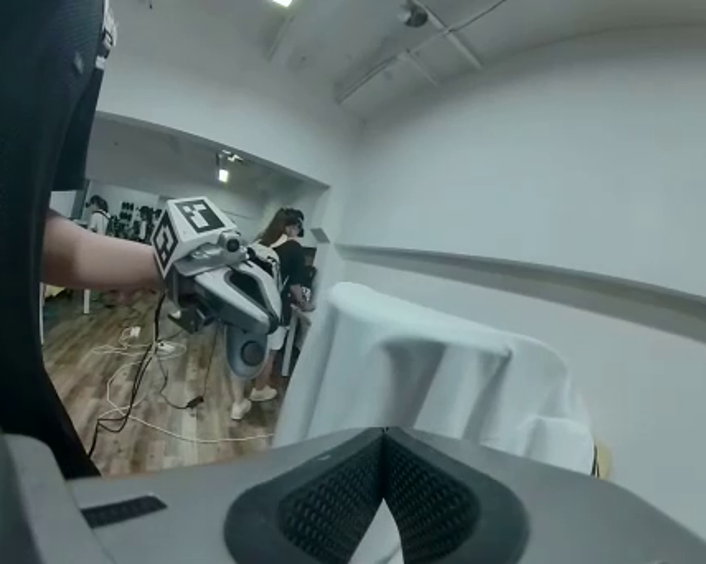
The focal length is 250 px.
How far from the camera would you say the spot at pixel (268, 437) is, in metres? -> 1.522 m
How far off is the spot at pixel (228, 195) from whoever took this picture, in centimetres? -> 648.9 cm
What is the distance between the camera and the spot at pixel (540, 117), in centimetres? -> 108.4 cm
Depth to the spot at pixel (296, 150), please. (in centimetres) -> 267.4 cm
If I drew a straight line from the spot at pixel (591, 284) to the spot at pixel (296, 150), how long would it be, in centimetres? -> 291.5 cm
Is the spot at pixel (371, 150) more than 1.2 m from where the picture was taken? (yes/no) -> Yes
